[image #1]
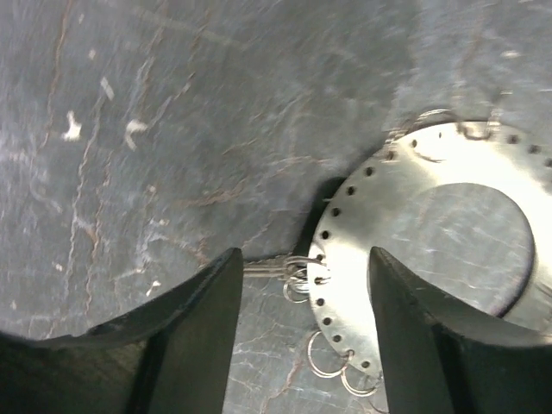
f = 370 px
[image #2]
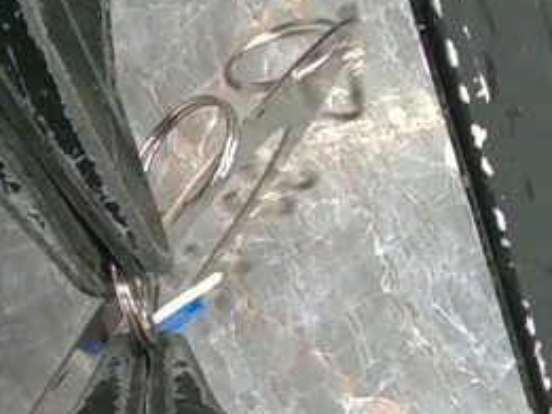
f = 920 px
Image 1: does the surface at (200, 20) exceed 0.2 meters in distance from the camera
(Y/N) N
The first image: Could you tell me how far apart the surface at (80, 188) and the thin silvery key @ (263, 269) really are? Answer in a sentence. The estimated distance from the thin silvery key @ (263, 269) to the surface at (80, 188) is 0.086 meters.
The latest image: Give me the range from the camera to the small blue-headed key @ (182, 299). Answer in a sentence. The camera sees the small blue-headed key @ (182, 299) at a depth of 0.338 meters.
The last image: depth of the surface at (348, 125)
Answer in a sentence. From the lens, the surface at (348, 125) is about 0.360 meters away.
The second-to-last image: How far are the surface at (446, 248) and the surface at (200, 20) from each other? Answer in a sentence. distance from the surface at (446, 248) to the surface at (200, 20) is roughly 0.146 meters
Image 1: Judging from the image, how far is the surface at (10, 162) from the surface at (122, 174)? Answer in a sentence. Measured point to point, the surface at (10, 162) and the surface at (122, 174) are 0.045 meters apart.
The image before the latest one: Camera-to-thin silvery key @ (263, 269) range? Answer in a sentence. The camera is separated from the thin silvery key @ (263, 269) by 0.177 meters.
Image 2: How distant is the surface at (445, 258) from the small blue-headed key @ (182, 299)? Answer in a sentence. Taking depth into account, the small blue-headed key @ (182, 299) and the surface at (445, 258) are 0.100 meters apart.
